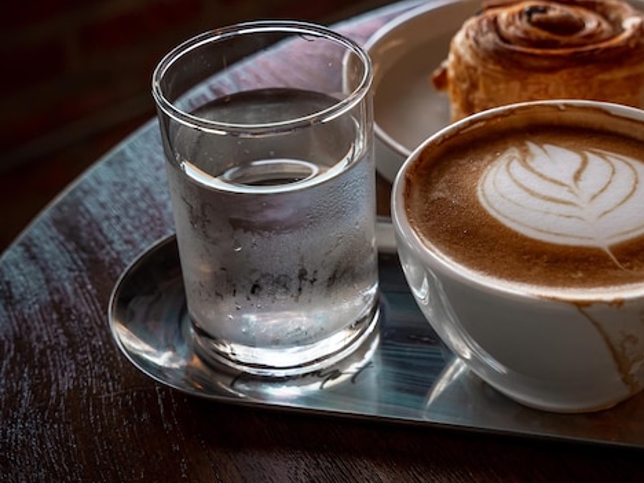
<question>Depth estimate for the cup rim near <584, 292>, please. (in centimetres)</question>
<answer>42.9</answer>
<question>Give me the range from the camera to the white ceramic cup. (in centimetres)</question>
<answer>42.5</answer>
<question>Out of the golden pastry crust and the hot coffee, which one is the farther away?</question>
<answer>golden pastry crust</answer>
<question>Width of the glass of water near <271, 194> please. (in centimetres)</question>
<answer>6.0</answer>
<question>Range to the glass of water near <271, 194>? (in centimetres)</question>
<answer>45.6</answer>
